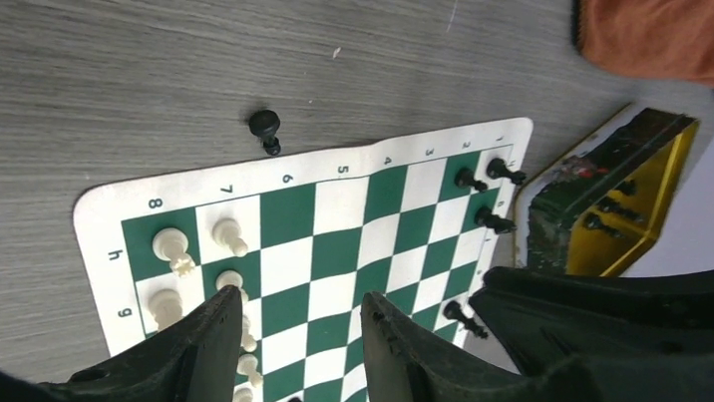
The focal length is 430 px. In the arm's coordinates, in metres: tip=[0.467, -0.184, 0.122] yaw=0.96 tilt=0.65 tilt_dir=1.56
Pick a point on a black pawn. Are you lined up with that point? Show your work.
Black pawn: at (264, 122)
Going straight down, the gripper lands at: (200, 194)
Gap right in the image ≈ 0.035 m
Gap up in the image ≈ 0.033 m
Image right, in the arm's axes = (cos(yaw), sin(yaw)) = (cos(0.96), sin(0.96)) = (0.574, 0.819)
Image up, in the arm's axes = (-sin(yaw), cos(yaw)) = (-0.819, 0.574)
Move = gap right * image right + gap up * image up = 0.035 * (0.574, 0.819) + 0.033 * (-0.819, 0.574) = (-0.007, 0.048) m
Goal = tip + move = (0.467, -0.184) + (-0.007, 0.048) = (0.460, -0.136) m
Distance to move = sqrt((-0.007)^2 + 0.048^2) = 0.049 m
Lined up (within 0.02 m)? 0.049 >= 0.02, so no
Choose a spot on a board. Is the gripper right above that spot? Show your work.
Board: at (352, 214)
Going straight down, the gripper lands at: (200, 194)
Gap right in the image ≈ 0.099 m
Gap up in the image ≈ -0.037 m
Image right, in the arm's axes = (cos(yaw), sin(yaw)) = (cos(0.96), sin(0.96)) = (0.574, 0.819)
Image up, in the arm's axes = (-sin(yaw), cos(yaw)) = (-0.819, 0.574)
Move = gap right * image right + gap up * image up = 0.099 * (0.574, 0.819) + (-0.037) * (-0.819, 0.574) = (0.087, 0.060) m
Goal = tip + move = (0.467, -0.184) + (0.087, 0.060) = (0.554, -0.124) m
Distance to move = sqrt(0.087^2 + 0.060^2) = 0.106 m
Lined up (within 0.02 m)? 0.106 >= 0.02, so no
